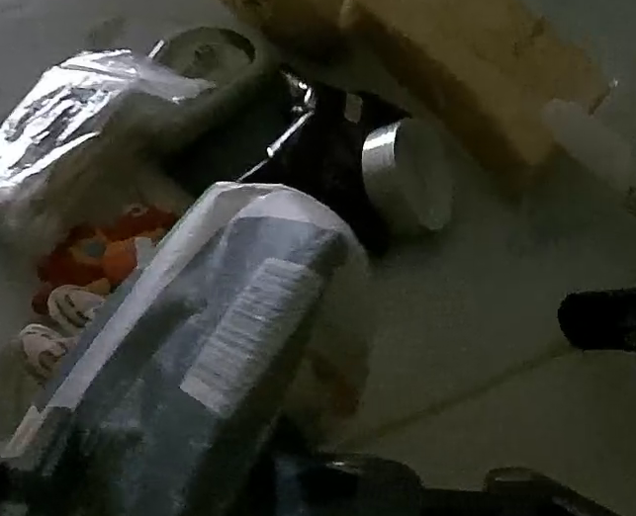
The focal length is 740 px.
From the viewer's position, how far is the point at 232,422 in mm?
120

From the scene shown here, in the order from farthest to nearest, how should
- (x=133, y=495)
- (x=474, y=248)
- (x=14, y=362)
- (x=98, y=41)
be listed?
(x=98, y=41) > (x=474, y=248) > (x=14, y=362) > (x=133, y=495)

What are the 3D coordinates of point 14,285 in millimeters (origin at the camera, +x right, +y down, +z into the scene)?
(-104, 10, 240)

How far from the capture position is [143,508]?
117 mm

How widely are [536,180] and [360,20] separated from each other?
98 mm

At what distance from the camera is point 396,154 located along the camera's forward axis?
0.263m

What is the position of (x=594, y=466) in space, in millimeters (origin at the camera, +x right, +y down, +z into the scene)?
(92, 66, 223)

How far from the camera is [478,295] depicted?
25.9 cm

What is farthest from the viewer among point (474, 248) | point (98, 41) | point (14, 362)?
point (98, 41)

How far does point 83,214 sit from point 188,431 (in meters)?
0.154

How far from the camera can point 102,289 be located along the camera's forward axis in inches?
9.25

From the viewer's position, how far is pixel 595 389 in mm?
240

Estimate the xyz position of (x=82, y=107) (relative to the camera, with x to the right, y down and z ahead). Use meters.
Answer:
(-0.086, -0.056, 0.261)

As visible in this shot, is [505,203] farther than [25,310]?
Yes

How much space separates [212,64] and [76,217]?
0.096 m

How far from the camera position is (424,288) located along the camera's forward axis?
259mm

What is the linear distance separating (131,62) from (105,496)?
20.9 cm

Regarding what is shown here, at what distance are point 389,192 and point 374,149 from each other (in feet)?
0.054

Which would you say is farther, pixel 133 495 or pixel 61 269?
pixel 61 269

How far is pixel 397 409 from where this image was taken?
22.8cm

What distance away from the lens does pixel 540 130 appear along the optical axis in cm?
28.8

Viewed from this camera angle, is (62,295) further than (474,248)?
No

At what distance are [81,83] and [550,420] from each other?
210 mm
